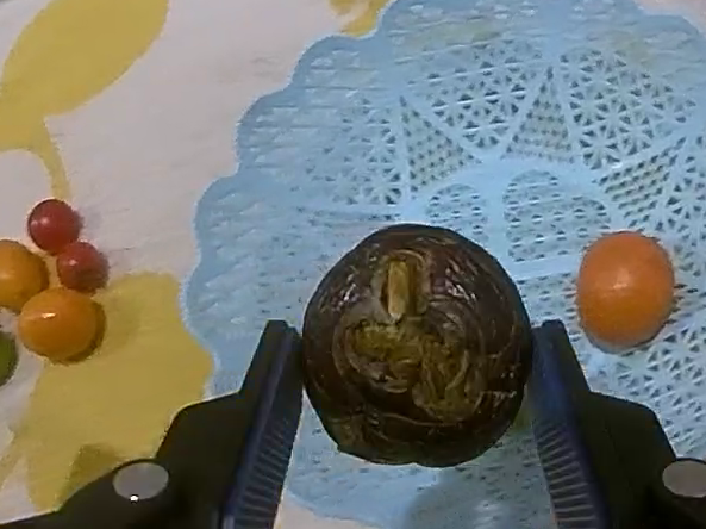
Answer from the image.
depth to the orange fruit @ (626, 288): 0.232 metres
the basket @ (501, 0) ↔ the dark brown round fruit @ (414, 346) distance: 0.211 metres
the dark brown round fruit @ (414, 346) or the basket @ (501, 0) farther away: The basket
